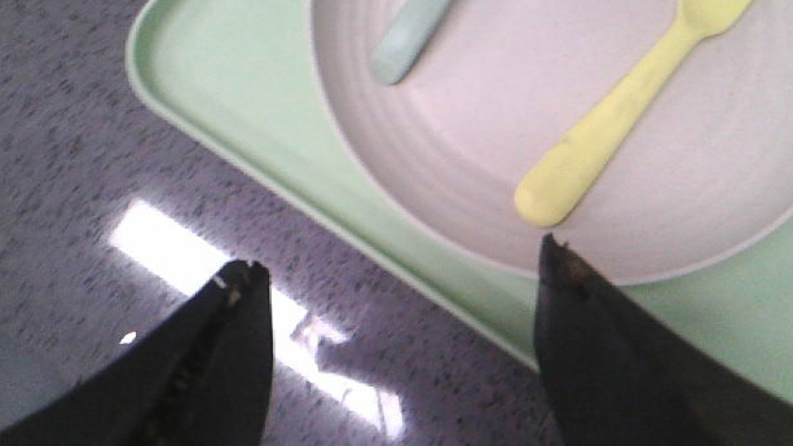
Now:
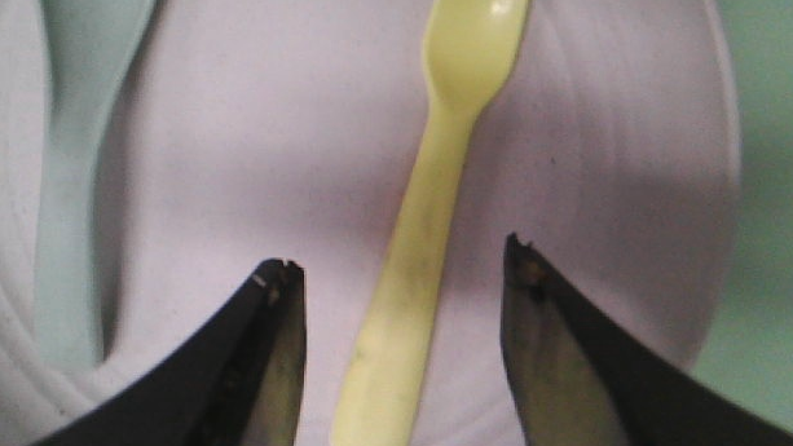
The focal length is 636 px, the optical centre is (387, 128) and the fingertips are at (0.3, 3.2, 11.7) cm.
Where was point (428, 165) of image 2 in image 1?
[662, 49]
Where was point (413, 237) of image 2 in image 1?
[634, 83]
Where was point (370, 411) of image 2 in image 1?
[556, 179]
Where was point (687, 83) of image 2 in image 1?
out of view
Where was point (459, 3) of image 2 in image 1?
out of view
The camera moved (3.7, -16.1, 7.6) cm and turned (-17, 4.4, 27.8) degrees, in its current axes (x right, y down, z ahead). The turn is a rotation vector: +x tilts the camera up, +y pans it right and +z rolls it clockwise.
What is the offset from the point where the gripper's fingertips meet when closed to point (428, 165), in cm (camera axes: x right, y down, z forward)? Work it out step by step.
Same point in image 1: (662, 49)
Lens distortion: small
With the camera's turn undone = (662, 49) rotated by (17, -4.4, -27.8) degrees = (514, -267)
Shift in y = -267 − 165 = -432 px
Pixels from centre = -267 − 128 = -395 px
Depth = (focal length × move down − pixels from centre × move ahead) / shift = (636 × (-16.1) − (-395) × 7.6) / (-432) = (-10239.6 − (-3002)) / (-432) = -7237.6 / (-432) = 16.8 cm
Right of the camera = (x − centre x) × depth / focal length = (428 − 387) × 16.8 / 636 = 1.1 cm
Down from the camera = (y − centre y) × depth / focal length = (165 − 128) × 16.8 / 636 = 1.0 cm
Offset = (right, down, depth) − fingertips = (1.1, 1.0, 16.8) − (0.3, 3.2, 11.7) = (0.8, -2.2, 5.1) cm
Between the fingers? no
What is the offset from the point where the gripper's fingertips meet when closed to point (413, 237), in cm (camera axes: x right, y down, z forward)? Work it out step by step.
Same point in image 1: (634, 83)
Lens distortion: small
With the camera's turn undone = (634, 83) rotated by (17, -4.4, -27.8) degrees = (502, -216)
Shift in y = -216 − 237 = -453 px
Pixels from centre = -216 − 128 = -344 px
Depth = (focal length × move down − pixels from centre × move ahead) / shift = (636 × (-16.1) − (-344) × 7.6) / (-453) = (-10239.6 − (-2614.4)) / (-453) = -7625.2 / (-453) = 16.8 cm
Right of the camera = (x − centre x) × depth / focal length = (413 − 387) × 16.8 / 636 = 0.7 cm
Down from the camera = (y − centre y) × depth / focal length = (237 − 128) × 16.8 / 636 = 2.9 cm
Offset = (right, down, depth) − fingertips = (0.7, 2.9, 16.8) − (0.3, 3.2, 11.7) = (0.4, -0.3, 5.1) cm
Between the fingers? no
